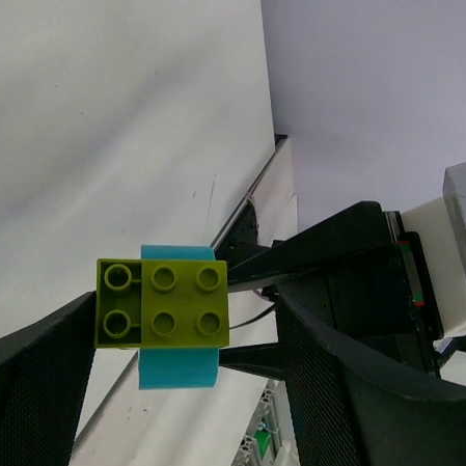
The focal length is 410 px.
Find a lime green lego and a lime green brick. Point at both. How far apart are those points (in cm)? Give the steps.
Lime green lego: at (155, 303), depth ≈ 13.7 cm
Lime green brick: at (185, 293), depth ≈ 14.0 cm
Offset across the image ≈ 1.0 cm
Depth offset = 14.0 - 13.7 = 0.3 cm
Total distance = √(offset across the image² + depth offset²) = √(1.0² + 0.3²) = 1.0 cm
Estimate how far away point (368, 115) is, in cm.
65.5
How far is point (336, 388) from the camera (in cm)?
8.3
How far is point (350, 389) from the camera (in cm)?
7.6
